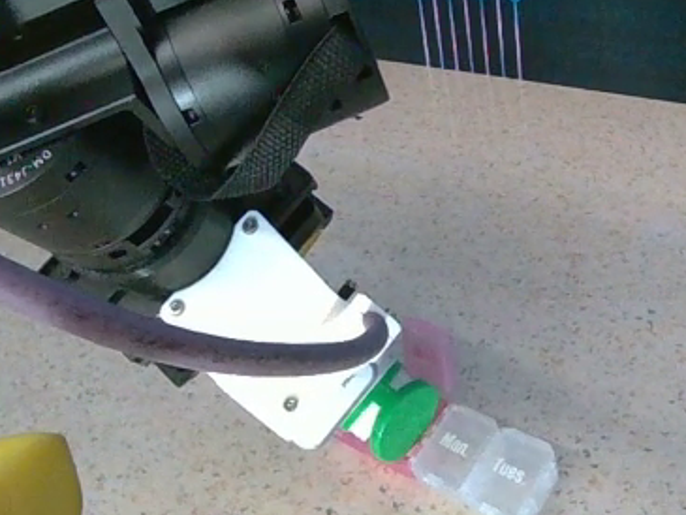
deeper of pixel (87,401) and pixel (12,220)	pixel (87,401)
pixel (252,181) camera range (cm)	21.7
pixel (609,153) ↔ pixel (527,339) distance (cm)	21.2
pixel (609,153) range from camera (cm)	54.9
lens-to-pixel (514,352) distance (cm)	40.7
